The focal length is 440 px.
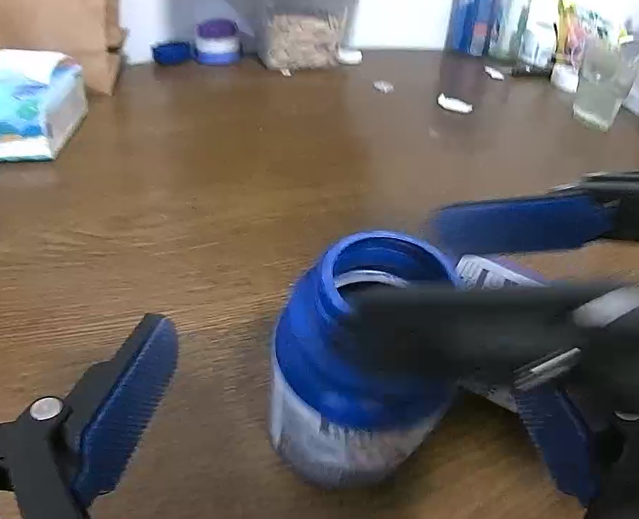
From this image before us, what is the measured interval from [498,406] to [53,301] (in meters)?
0.239

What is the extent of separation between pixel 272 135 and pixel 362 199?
0.114m

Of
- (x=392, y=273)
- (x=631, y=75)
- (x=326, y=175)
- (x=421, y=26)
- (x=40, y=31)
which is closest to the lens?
(x=392, y=273)

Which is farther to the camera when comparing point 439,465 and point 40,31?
point 40,31

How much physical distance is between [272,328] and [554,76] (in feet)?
2.026

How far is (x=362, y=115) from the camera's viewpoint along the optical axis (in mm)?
411

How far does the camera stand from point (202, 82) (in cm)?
45.1

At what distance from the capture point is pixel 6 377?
17.5 cm

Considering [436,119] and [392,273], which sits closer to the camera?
[392,273]

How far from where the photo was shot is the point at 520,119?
450 millimetres

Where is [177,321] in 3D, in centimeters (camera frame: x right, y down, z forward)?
(-7.3, 3.3, 21.7)

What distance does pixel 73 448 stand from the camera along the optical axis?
2.73 inches

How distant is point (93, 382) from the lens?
0.281 ft

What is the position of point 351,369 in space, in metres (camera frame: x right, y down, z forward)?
(0.008, 0.028, 0.111)

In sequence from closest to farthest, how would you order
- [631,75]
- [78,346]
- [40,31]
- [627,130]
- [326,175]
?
[78,346], [326,175], [40,31], [631,75], [627,130]

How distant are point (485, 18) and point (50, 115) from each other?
2.002 ft

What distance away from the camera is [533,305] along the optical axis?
0.209 ft

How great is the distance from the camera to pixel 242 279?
0.244 meters

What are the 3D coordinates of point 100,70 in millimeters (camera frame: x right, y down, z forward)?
(-239, -193, 398)

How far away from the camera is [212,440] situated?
0.174 m

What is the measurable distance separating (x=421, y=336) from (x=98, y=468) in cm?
6.8

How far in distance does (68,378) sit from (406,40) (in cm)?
64.2

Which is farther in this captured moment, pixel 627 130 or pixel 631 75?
pixel 627 130
